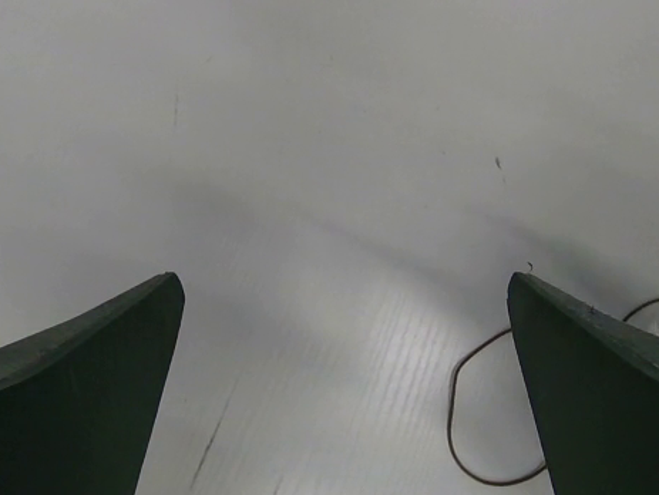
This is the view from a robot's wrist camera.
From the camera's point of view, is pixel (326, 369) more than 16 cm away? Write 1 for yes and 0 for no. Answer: 1
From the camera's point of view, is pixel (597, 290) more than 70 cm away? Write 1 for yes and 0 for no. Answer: 0
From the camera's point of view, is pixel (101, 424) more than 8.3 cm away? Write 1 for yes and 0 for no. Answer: 1
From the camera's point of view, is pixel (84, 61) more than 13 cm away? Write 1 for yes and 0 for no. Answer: 1
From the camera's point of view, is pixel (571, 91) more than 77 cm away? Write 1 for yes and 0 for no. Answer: 0
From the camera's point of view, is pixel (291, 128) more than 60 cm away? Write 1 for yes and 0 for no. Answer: 0
